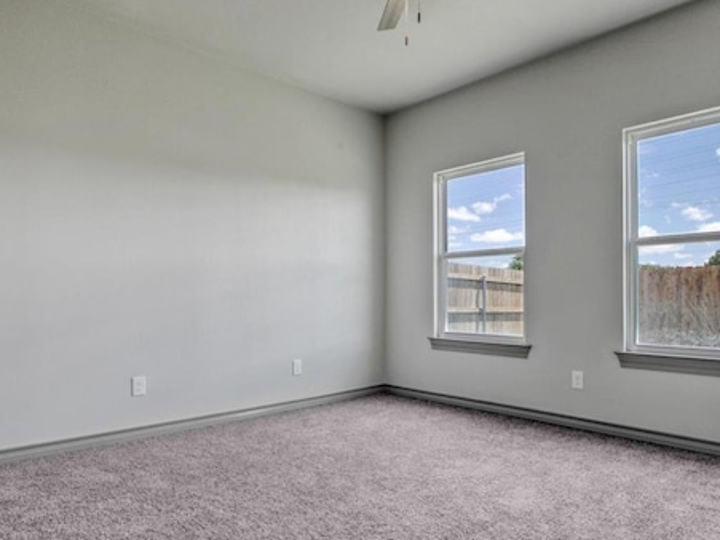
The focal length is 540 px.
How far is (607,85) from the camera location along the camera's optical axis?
11.5ft

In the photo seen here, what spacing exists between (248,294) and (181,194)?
0.85 m

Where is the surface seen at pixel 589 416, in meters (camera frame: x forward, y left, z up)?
(3.52, -1.52, -0.97)

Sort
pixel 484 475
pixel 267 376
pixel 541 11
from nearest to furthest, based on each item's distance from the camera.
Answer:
pixel 484 475, pixel 541 11, pixel 267 376

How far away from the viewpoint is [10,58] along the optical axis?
2.99 meters

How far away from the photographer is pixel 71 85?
3202mm

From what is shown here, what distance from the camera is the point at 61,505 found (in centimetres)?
227

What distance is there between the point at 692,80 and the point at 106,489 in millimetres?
3799

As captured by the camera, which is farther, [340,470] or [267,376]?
[267,376]

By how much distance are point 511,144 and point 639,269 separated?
51.0 inches

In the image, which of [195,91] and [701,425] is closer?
[701,425]

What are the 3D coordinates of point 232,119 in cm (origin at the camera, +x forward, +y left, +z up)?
(396, 93, 109)

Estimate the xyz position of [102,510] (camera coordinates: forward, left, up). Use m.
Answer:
(2.23, 1.08, -1.01)

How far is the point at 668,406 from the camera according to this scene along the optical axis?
3178 mm

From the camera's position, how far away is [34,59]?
3071 millimetres

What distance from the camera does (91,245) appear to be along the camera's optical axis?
3.23m

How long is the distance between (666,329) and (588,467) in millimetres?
1051

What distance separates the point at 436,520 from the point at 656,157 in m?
2.59

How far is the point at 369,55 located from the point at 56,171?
214 cm

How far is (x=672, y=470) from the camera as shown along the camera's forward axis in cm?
274

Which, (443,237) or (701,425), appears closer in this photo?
(701,425)

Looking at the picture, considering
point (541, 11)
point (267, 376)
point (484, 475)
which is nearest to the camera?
point (484, 475)

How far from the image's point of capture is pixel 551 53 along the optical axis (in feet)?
12.4
